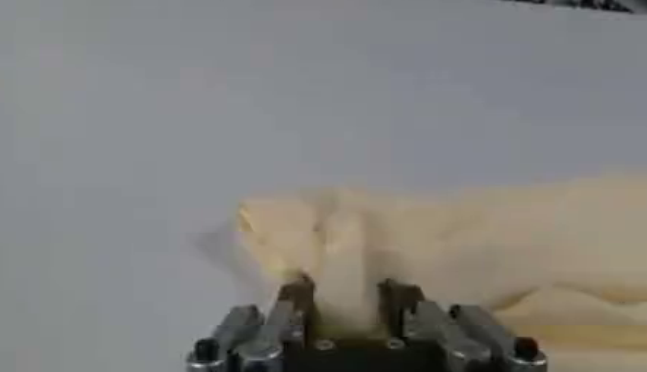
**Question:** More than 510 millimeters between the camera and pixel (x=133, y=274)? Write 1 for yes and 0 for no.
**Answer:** 0

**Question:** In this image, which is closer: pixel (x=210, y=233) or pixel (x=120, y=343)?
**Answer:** pixel (x=120, y=343)

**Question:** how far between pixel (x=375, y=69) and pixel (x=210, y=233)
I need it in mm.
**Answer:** 241

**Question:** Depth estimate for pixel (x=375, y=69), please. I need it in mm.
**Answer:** 431

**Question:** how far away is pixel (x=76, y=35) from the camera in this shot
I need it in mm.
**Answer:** 405

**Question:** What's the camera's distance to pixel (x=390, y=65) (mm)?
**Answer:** 443

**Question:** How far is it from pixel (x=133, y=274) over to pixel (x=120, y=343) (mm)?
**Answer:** 37

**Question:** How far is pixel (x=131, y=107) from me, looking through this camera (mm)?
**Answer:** 336

